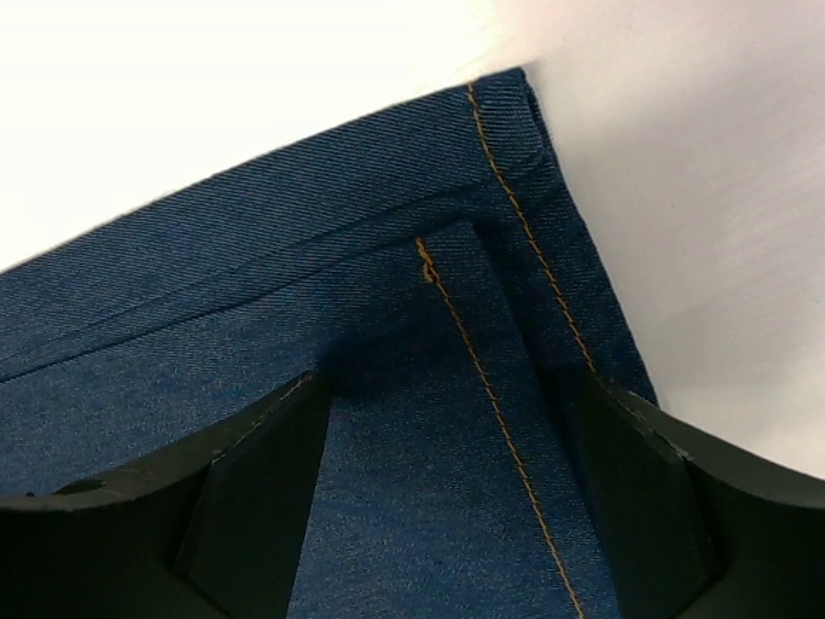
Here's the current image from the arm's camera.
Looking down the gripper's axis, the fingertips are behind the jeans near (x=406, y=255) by 1.8 cm.
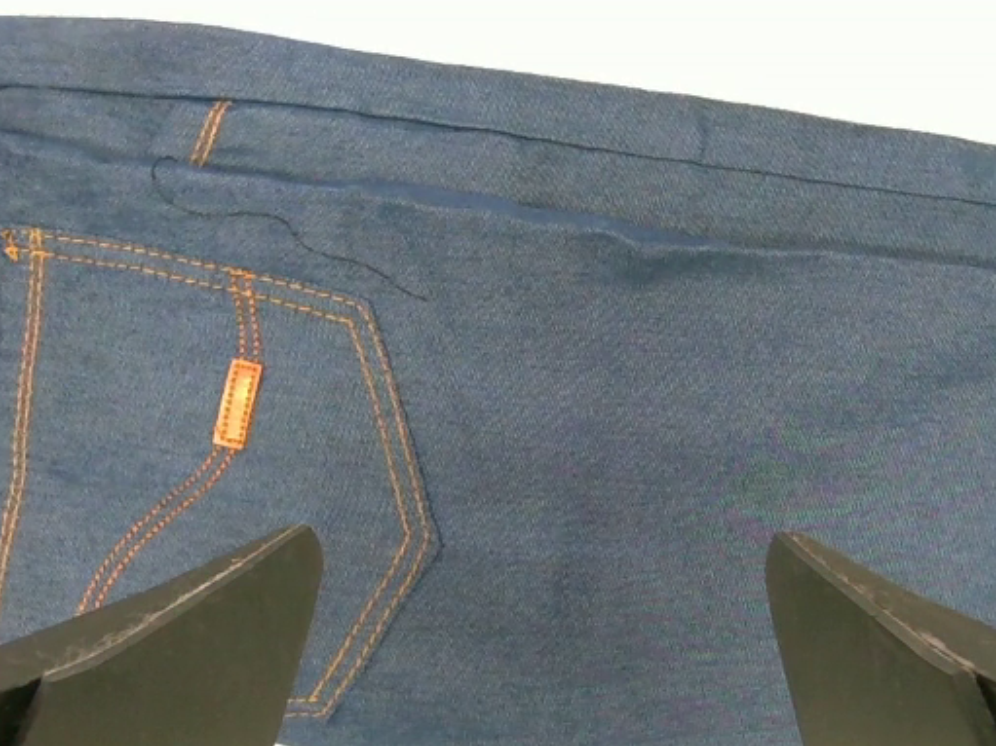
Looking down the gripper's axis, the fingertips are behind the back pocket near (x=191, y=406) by 10.8 cm.
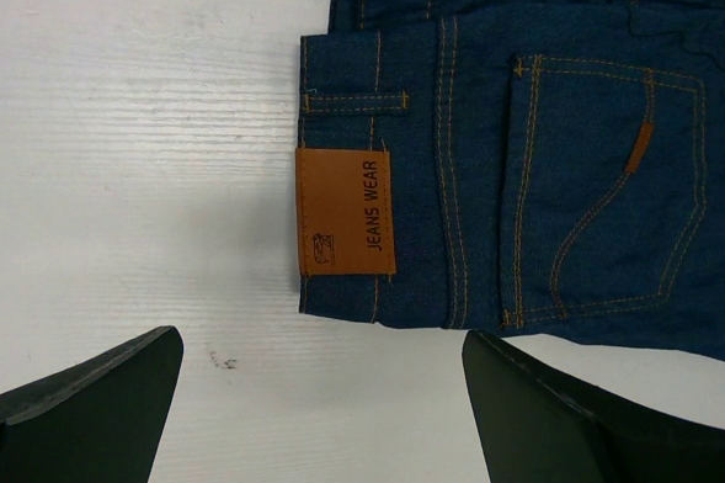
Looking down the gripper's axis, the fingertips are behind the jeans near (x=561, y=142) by 16.0 cm.
